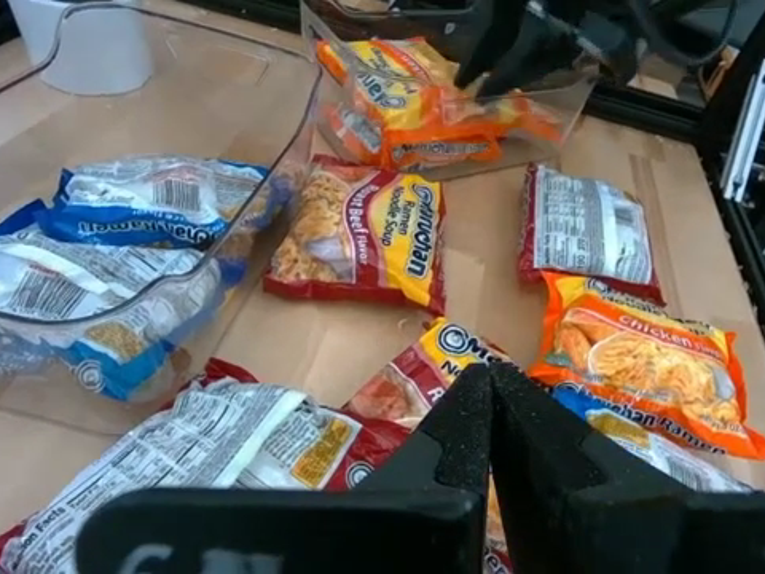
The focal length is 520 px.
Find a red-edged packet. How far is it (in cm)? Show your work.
Pixel: (585, 230)
Endpoints: (524, 221), (650, 243)
Apparent span = √((650 − 524)² + (243 − 221)²) = 128 px
Actual span ≈ 10.2 cm
Distance = focal length × actual span ÷ apparent span = 520 × 10.2 ÷ 128 = 41.4 cm
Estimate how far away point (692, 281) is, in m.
0.45
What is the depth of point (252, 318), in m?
0.33
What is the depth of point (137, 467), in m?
0.22
